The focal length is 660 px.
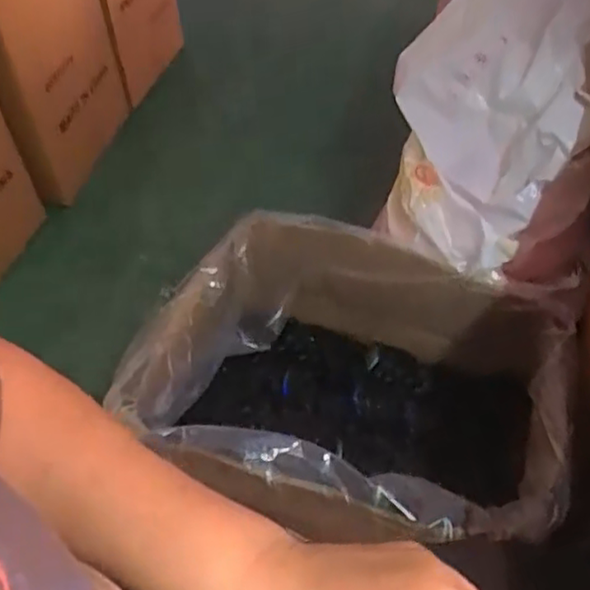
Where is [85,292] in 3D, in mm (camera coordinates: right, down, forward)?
(-487, -7, 1548)

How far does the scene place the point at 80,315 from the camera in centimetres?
154.8

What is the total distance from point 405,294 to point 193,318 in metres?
0.319

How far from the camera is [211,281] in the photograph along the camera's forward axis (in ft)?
2.902

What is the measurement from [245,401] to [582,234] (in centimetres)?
55.2

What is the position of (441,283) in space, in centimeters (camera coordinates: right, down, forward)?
(20.3, -1.5, 90.5)

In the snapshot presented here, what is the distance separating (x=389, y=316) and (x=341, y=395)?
15.3cm

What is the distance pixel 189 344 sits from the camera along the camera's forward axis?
2.825 feet

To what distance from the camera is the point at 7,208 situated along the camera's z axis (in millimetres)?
1467

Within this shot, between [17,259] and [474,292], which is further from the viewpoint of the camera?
[17,259]

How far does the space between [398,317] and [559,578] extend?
1.688ft

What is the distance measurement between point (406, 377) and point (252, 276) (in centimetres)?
29.1

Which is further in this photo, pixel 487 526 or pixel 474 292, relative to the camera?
pixel 474 292

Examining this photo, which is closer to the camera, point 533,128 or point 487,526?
point 487,526

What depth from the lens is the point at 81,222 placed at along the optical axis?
1.549m

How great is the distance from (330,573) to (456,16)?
0.970m

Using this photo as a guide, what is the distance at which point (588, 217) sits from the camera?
913 millimetres

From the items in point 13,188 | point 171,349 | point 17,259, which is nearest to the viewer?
point 171,349

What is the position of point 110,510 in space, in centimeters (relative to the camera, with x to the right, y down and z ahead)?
(-8.6, 10.0, 31.1)

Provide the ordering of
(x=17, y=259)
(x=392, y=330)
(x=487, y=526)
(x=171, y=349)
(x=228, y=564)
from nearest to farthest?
(x=228, y=564), (x=487, y=526), (x=171, y=349), (x=392, y=330), (x=17, y=259)

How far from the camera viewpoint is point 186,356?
0.862m

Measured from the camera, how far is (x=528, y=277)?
3.126 ft

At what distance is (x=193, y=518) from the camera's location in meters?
0.310
